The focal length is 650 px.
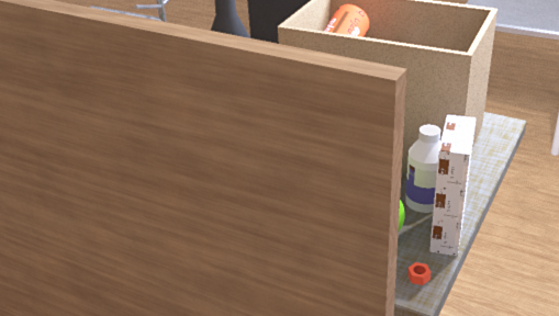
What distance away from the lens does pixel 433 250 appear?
34.27 inches

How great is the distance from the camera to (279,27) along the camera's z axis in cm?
100.2

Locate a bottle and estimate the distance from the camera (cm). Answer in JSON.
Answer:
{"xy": [423, 169], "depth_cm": 90.8}

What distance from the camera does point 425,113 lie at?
0.963m

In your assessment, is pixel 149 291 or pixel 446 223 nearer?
pixel 149 291

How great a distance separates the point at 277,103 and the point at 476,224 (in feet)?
1.766

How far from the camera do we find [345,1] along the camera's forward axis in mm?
1140

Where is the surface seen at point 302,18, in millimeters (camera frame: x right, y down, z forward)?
(38, -228, 1059)

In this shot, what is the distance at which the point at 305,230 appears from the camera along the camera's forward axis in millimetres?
535

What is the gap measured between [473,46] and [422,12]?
7.90 inches

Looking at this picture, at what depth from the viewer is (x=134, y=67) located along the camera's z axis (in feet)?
1.773

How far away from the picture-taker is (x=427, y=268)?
32.60 inches

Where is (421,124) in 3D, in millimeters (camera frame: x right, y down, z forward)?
(216, -51, 976)

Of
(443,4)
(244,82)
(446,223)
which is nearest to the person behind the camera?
(244,82)

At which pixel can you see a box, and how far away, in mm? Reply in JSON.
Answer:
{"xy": [451, 184], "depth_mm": 805}

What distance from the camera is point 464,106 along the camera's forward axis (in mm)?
928

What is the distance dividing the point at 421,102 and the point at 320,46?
0.175m

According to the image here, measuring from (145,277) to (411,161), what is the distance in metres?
0.415

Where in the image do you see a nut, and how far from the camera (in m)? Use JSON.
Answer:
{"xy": [416, 277], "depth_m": 0.818}

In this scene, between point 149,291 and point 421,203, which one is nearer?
point 149,291
